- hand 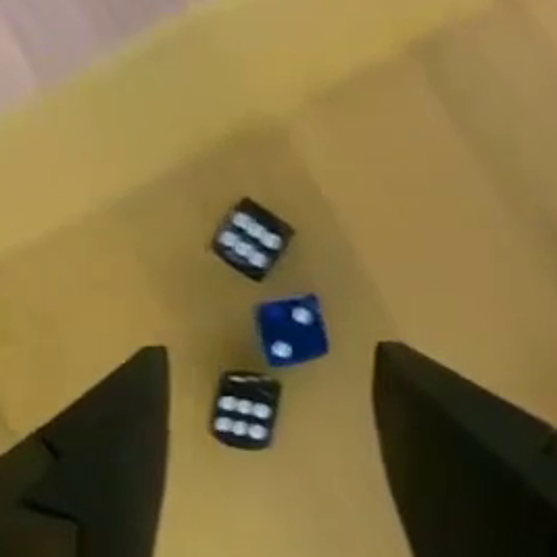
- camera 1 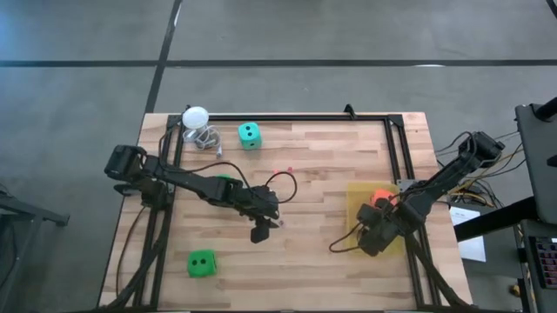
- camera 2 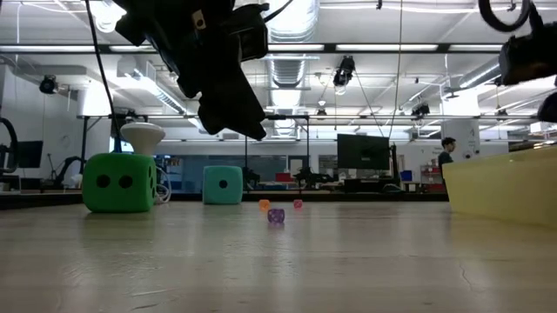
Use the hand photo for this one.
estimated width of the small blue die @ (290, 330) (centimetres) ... 1.4
